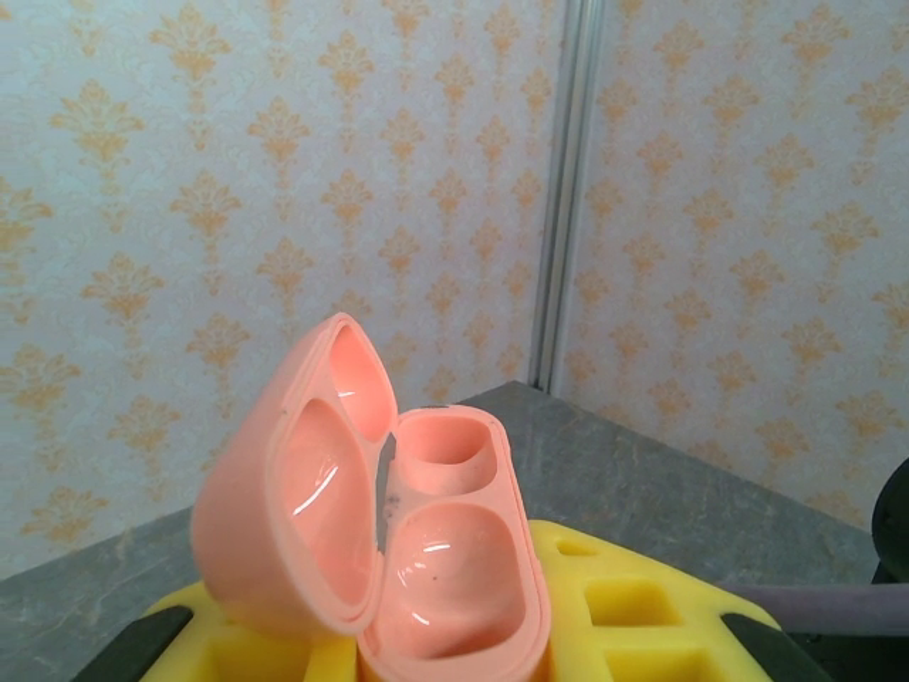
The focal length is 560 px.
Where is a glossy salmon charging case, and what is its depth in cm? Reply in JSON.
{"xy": [449, 604], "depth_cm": 6.7}
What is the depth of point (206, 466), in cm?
54.2
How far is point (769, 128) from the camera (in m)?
0.598
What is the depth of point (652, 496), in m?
0.592
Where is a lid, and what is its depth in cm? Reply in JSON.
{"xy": [289, 557], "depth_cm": 5.2}
